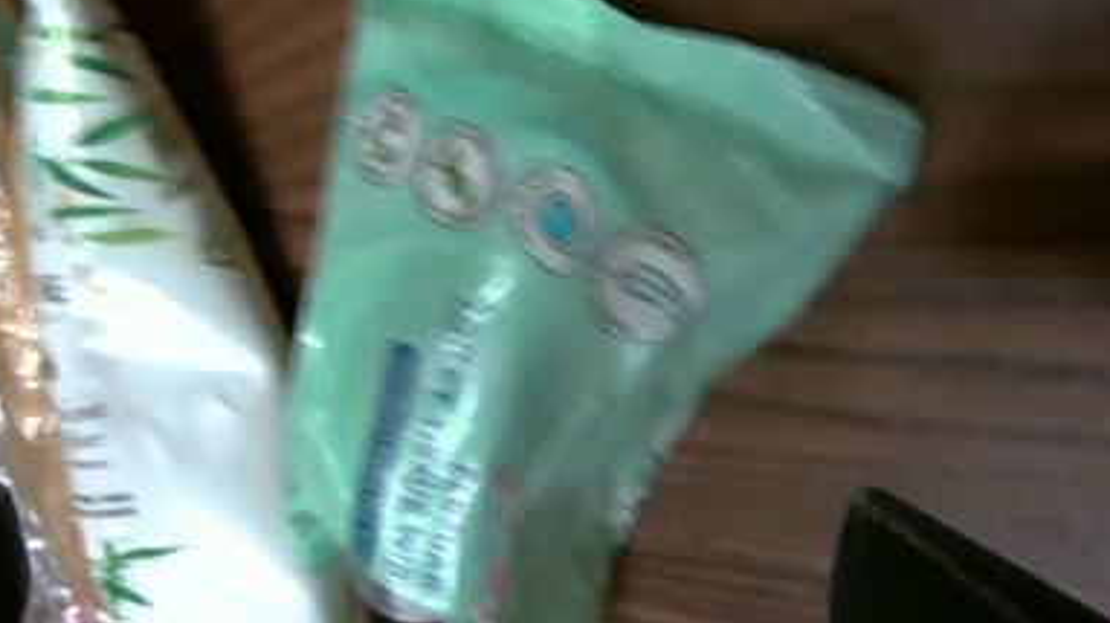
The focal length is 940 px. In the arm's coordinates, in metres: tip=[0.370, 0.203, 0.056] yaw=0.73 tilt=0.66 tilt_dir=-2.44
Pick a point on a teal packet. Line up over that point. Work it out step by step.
Teal packet: at (549, 343)
Where the gripper would land: (593, 379)
Offset right in the image ≈ -0.007 m
Offset up in the image ≈ 0.003 m
Image right, in the arm's axes = (cos(yaw), sin(yaw)) = (cos(0.73), sin(0.73)) = (0.745, 0.667)
Image up, in the arm's axes = (-sin(yaw), cos(yaw)) = (-0.667, 0.745)
Move = offset right × image right + offset up × image up = -0.007 × (0.745, 0.667) + 0.003 × (-0.667, 0.745) = (-0.007, -0.002) m
Goal = tip + move = (0.370, 0.203) + (-0.007, -0.002) = (0.363, 0.201) m
Length of the move = √((-0.007)² + (-0.002)²) = 0.007 m
Lined up to begin with (within 0.02 m)? 0.007 < 0.02, so yes
